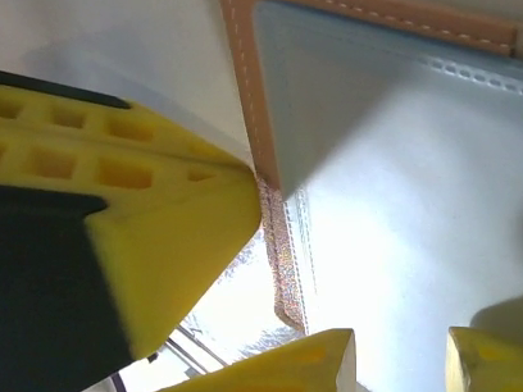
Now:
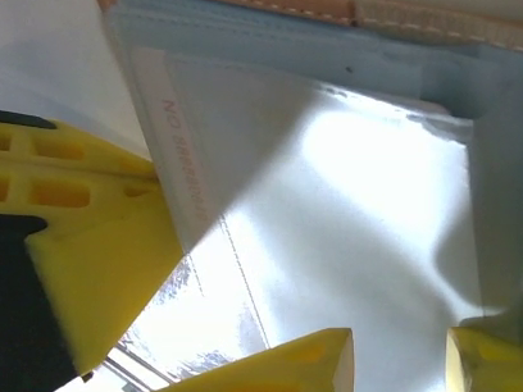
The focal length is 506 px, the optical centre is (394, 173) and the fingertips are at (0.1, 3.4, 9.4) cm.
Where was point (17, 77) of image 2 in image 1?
[109, 62]
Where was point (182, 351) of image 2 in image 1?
[244, 333]
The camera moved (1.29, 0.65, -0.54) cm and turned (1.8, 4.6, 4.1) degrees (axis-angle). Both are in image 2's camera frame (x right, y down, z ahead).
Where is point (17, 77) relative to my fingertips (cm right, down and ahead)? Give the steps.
Same point in image 1: (109, 62)
Lens distortion: small
With the camera's turn undone = (109, 62) rotated by (-1.8, -4.6, -4.1) degrees = (48, 96)
Disparity in x = 48 − 17 = 31 px
Pixels from centre = 48 − 394 = -346 px
Depth = (focal length × move right − pixels from centre × move ahead) ÷ disparity = (506 × 1.29 − (-346) × (-0.54)) ÷ 31 = (652.74 − 186.84) ÷ 31 = 465.9 ÷ 31 = 15.0 cm
Right of the camera ≈ -11.4 cm
Down from the camera ≈ -2.9 cm
From the fingertips = (right, down, depth) − fingertips = (-11.4, -2.9, 15.0) − (0.1, 3.4, 9.4) = (-11.5, -6.3, 5.6) cm
Between the fingers? no
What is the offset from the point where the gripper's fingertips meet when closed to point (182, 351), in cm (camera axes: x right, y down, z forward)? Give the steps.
Same point in image 1: (244, 333)
Lens distortion: small
With the camera's turn undone = (244, 333) rotated by (-1.8, -4.6, -4.1) degrees = (210, 368)
Disparity in x = 210 − 182 = 28 px
Pixels from centre = 210 − 394 = -184 px
Depth = (focal length × move right − pixels from centre × move ahead) ÷ disparity = (506 × 1.29 − (-184) × (-0.54)) ÷ 28 = (652.74 − 99.36) ÷ 28 = 553.38 ÷ 28 = 19.8 cm
Right of the camera ≈ -8.4 cm
Down from the camera ≈ 7.1 cm
From the fingertips = (right, down, depth) − fingertips = (-8.4, 7.1, 19.8) − (0.1, 3.4, 9.4) = (-8.5, 3.7, 10.4) cm
Between the fingers? no
